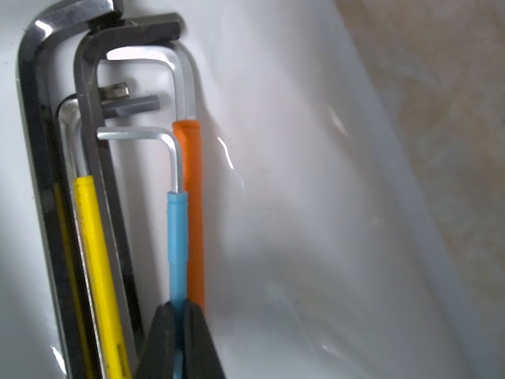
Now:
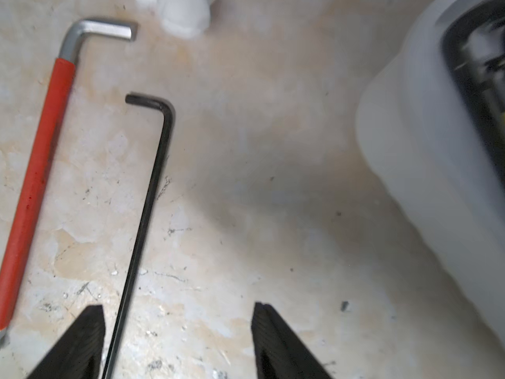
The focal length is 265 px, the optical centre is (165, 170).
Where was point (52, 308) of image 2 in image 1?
out of view
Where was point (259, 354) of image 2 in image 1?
on the gripper
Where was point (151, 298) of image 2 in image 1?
out of view
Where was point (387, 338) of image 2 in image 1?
out of view
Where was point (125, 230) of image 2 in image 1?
out of view
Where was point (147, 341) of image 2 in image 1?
out of view
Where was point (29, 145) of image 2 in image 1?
out of view
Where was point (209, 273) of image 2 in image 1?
out of view
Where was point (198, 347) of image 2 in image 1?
out of view
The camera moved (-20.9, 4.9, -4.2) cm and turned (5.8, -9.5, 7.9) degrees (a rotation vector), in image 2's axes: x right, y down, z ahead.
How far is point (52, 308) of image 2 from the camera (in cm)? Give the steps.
In image 1: out of view, so can't triangulate
Depth by eye ≈ 17.9 cm
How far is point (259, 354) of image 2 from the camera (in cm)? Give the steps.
In image 1: it moves with the camera, so can't triangulate
Depth by eye ≈ 8.8 cm
